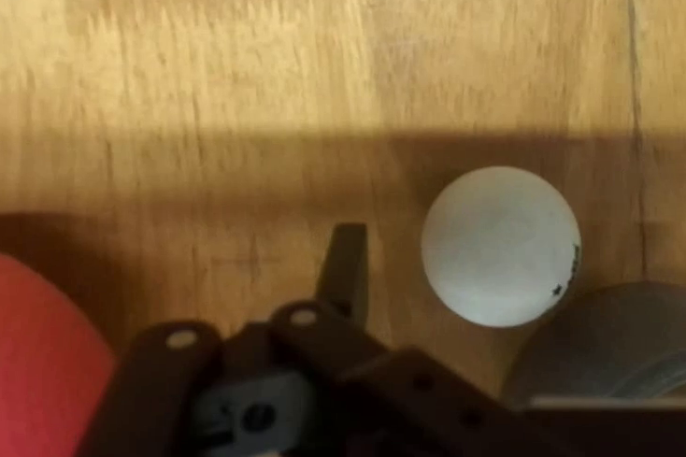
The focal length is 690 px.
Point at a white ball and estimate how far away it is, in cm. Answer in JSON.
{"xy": [501, 242], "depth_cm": 15.8}
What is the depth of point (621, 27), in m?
0.193
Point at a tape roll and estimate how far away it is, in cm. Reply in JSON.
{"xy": [647, 335], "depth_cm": 16.7}
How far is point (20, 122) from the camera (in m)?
0.178
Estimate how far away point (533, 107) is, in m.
0.192
